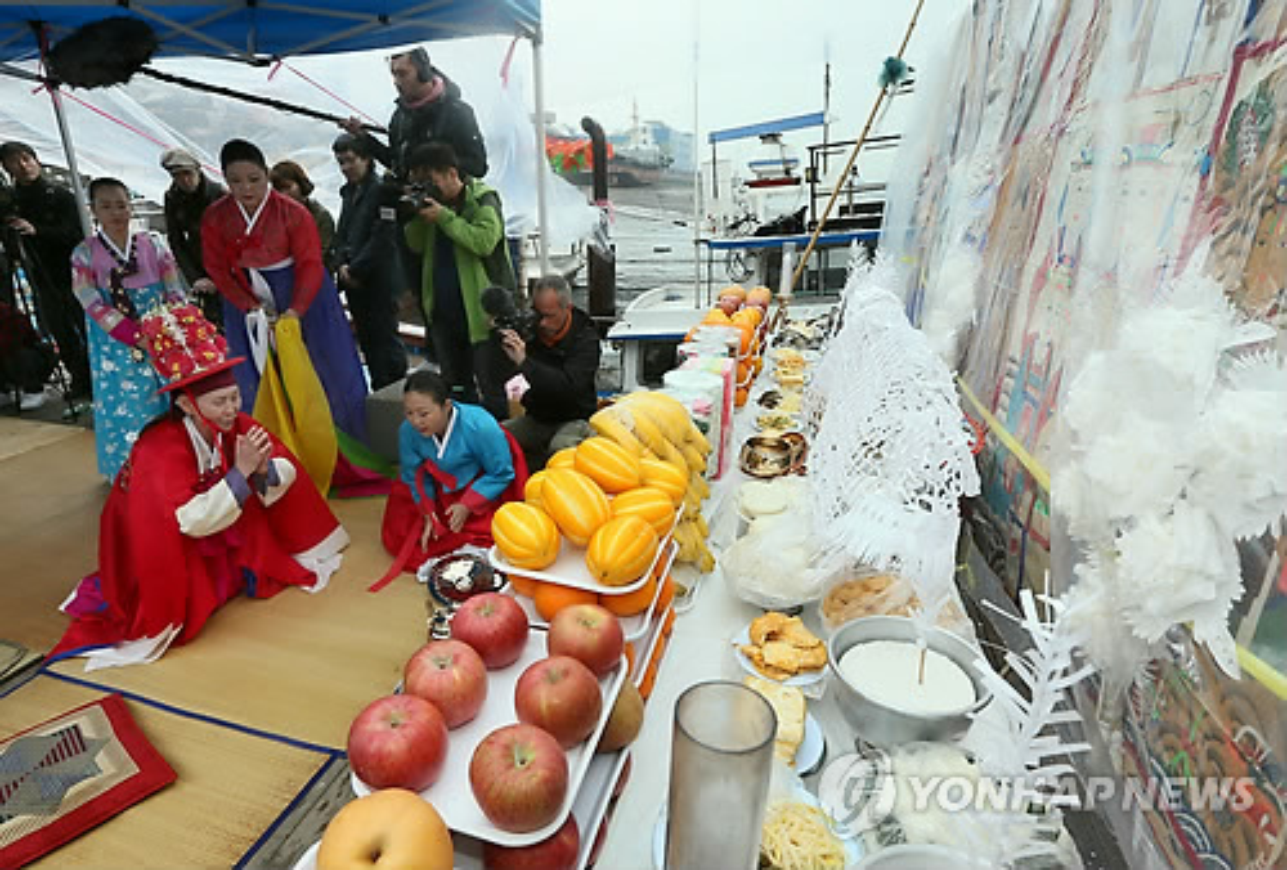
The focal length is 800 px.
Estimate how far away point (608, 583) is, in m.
1.108
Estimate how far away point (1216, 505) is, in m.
0.886
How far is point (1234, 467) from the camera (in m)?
0.858
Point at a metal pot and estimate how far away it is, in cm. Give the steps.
Pixel: (897, 719)
Edge pixels: (827, 644), (969, 719)
Size in the image = sqrt((969 - 827)^2 + (719 - 644)^2) = 161 px
Real size: about 22.0 cm
Distance = focal length * real size / size in the image = 800 * 22.0 / 161 = 109.3 cm
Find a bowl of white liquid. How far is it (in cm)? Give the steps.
Pixel: (904, 680)
Edge pixels: (827, 652), (981, 709)
Size in the image = sqrt((981 - 827)^2 + (709 - 652)^2) = 164 px
Real size: about 23.9 cm
Distance = focal length * real size / size in the image = 800 * 23.9 / 164 = 116.6 cm
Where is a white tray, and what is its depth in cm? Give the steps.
Pixel: (490, 721)
Edge pixels: (444, 819), (624, 657)
Size in the image = sqrt((624 - 444)^2 + (819 - 657)^2) = 242 px
Real size: about 27.6 cm
Distance = focal length * real size / size in the image = 800 * 27.6 / 242 = 91.2 cm
